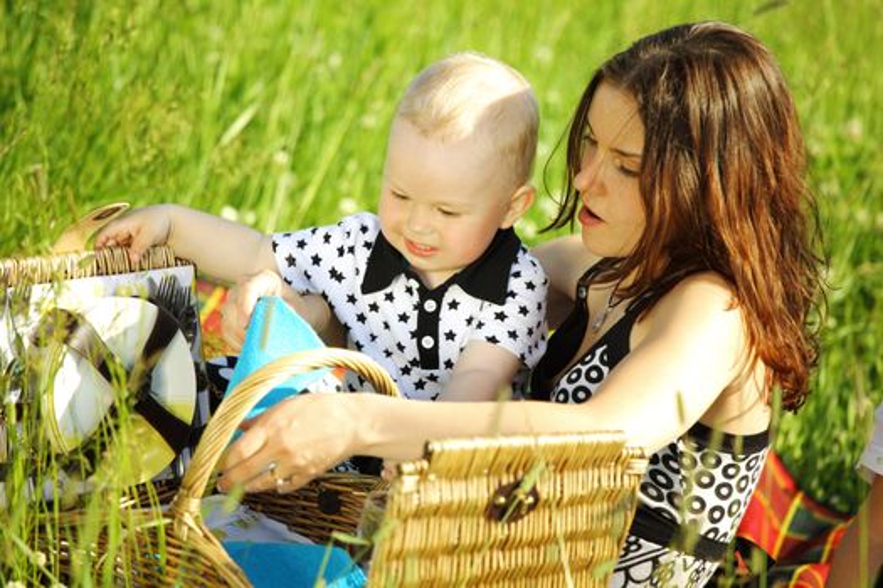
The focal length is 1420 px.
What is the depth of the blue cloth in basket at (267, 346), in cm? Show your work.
Edges: (261, 297), (260, 414)
True span ≈ 19.0 cm
Apparent span = √((261 - 260)² + (414 - 297)²) = 117 px
Distance from the camera = focal length · true span / apparent span = 1420 · 19.0 / 117 = 230.6 cm
